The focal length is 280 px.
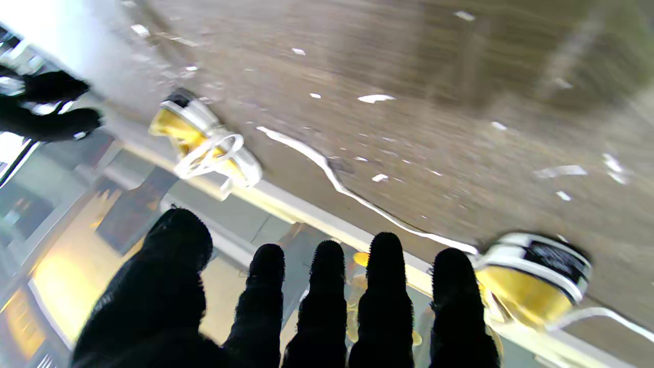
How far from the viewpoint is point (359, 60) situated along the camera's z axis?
15.7cm

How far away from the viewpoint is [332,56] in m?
0.17

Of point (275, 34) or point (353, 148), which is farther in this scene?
point (353, 148)

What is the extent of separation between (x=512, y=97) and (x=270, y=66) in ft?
0.53

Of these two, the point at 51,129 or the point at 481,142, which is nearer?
the point at 481,142

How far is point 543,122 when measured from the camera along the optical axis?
129mm

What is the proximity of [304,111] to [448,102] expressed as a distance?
13.3 cm

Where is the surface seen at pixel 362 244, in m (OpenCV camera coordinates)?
(0.084, 0.085, 0.514)

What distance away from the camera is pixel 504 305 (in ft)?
0.73

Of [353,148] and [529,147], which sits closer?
[529,147]

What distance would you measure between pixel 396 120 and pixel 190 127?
299 millimetres

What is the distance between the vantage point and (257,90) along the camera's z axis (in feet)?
0.87

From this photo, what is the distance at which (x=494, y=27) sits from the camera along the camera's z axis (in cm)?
10.4

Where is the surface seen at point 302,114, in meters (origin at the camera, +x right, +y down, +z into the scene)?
(-0.014, -0.078, 0.258)

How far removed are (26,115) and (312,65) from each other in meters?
0.28

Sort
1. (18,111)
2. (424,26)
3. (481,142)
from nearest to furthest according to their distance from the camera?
(424,26)
(481,142)
(18,111)

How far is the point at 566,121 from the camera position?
0.401ft

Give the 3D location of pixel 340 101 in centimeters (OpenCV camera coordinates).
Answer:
(1.7, -7.1, 20.5)

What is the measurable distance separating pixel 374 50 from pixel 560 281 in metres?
0.20

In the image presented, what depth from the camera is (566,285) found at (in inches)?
7.53

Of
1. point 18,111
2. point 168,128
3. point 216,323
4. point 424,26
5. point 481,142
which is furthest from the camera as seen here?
point 216,323

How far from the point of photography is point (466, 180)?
20.7 cm

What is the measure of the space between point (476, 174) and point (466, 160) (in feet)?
0.05
